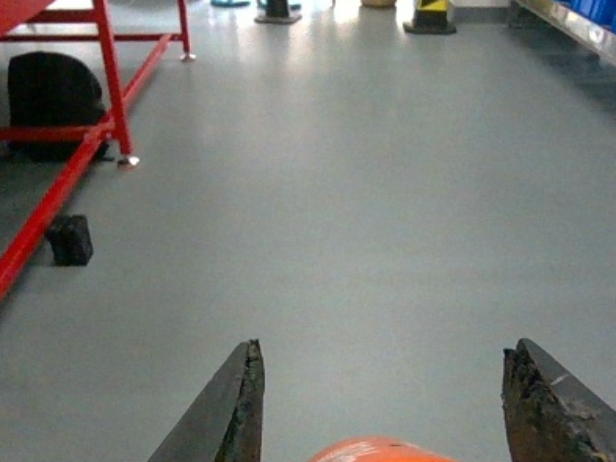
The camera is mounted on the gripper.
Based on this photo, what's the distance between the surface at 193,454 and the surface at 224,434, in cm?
Just about 0.4 cm.
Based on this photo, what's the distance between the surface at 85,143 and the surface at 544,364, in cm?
Just about 241.6 cm.
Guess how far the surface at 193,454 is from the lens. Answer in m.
I'd estimate 0.069 m.
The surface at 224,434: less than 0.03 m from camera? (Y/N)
N
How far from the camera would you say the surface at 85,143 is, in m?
Maybe 2.328 m.
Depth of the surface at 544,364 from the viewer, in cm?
9.3 cm.
